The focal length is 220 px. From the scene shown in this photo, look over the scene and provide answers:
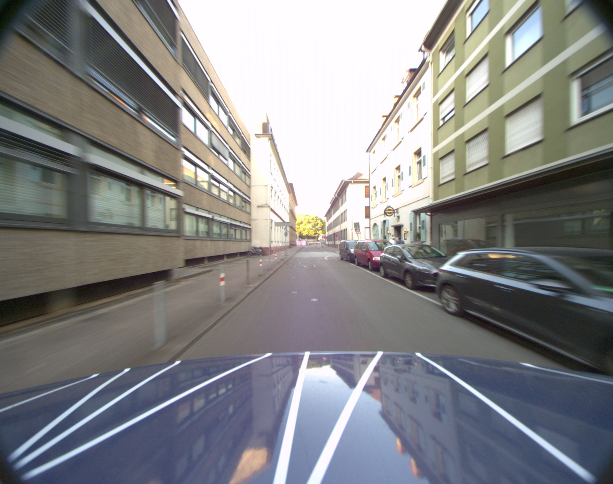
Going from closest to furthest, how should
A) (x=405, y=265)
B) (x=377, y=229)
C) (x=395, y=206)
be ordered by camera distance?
(x=405, y=265) < (x=395, y=206) < (x=377, y=229)

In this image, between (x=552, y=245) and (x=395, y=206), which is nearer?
(x=552, y=245)

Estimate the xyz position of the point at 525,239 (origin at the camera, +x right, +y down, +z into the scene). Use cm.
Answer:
(1196, -25, 1180)

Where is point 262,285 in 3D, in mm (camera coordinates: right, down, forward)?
(-1833, 1665, 8712)

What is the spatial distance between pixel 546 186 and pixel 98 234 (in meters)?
11.4

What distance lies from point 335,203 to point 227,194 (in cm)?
3899

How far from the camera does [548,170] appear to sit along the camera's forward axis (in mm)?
6172

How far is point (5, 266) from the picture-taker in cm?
324

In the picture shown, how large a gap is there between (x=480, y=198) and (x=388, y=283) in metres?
4.39

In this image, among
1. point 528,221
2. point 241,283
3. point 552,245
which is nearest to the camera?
point 241,283

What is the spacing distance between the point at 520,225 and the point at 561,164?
7.67 metres

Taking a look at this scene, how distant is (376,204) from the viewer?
2151 cm

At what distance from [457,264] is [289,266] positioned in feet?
40.3

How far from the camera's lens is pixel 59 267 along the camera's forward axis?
394 centimetres

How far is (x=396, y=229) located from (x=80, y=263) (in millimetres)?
17267

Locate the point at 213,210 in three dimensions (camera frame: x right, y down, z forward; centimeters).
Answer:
(-655, -232, 1496)

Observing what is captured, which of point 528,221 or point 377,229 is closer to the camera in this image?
point 528,221

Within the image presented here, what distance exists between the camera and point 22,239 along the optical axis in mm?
3414

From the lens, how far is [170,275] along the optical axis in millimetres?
7639

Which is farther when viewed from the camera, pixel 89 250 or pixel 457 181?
pixel 457 181

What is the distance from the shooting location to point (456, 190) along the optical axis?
10.0 m

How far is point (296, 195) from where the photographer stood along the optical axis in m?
68.6

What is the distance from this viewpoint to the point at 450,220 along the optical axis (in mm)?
10386
